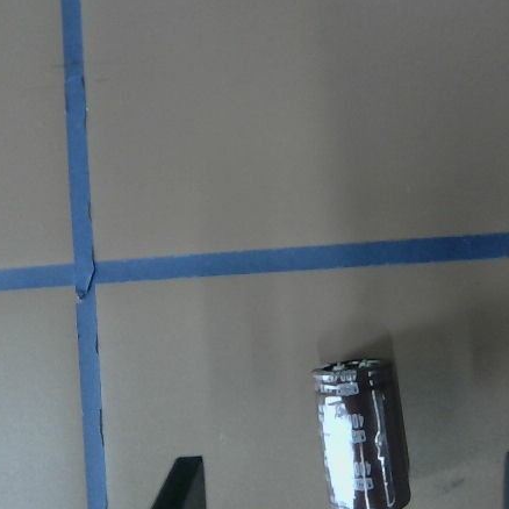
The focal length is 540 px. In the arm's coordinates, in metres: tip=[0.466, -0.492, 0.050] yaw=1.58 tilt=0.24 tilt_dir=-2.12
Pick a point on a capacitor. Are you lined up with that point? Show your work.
Capacitor: at (360, 418)
Where the gripper would land: (358, 449)
Error right in the image ≈ 0.001 m
Error up in the image ≈ 0.010 m
Image right, in the arm's axes = (cos(yaw), sin(yaw)) = (cos(1.58), sin(1.58)) = (-0.009, 1.000)
Image up, in the arm's axes = (-sin(yaw), cos(yaw)) = (-1.000, -0.009)
Move = error right · image right + error up · image up = 0.001 · (-0.009, 1.000) + 0.010 · (-1.000, -0.009) = (-0.010, 0.001) m
Target = tip + move = (0.466, -0.492) + (-0.010, 0.001) = (0.456, -0.491) m
Distance to move = √((-0.010)² + 0.001²) = 0.010 m
Lined up (within 0.02 m)? 0.010 < 0.02, so yes
